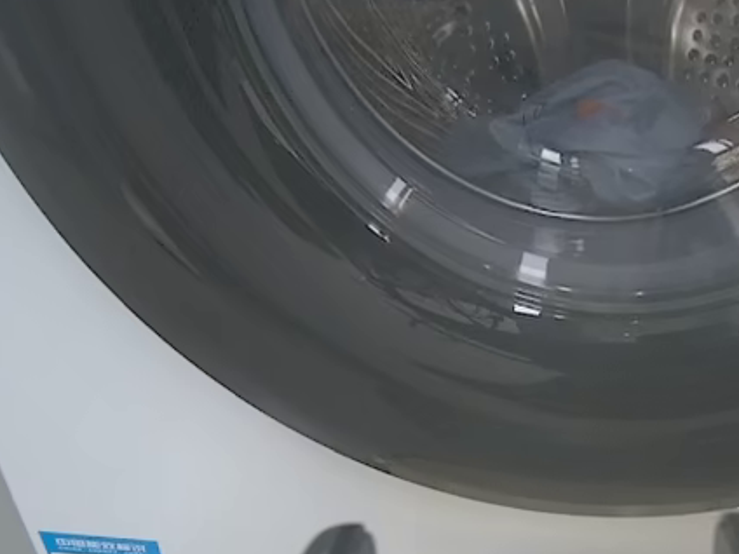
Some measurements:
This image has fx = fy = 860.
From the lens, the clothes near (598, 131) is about 43.5 cm away.
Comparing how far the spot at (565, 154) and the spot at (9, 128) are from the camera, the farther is the spot at (565, 154).
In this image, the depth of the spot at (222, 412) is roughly 43.8 cm.
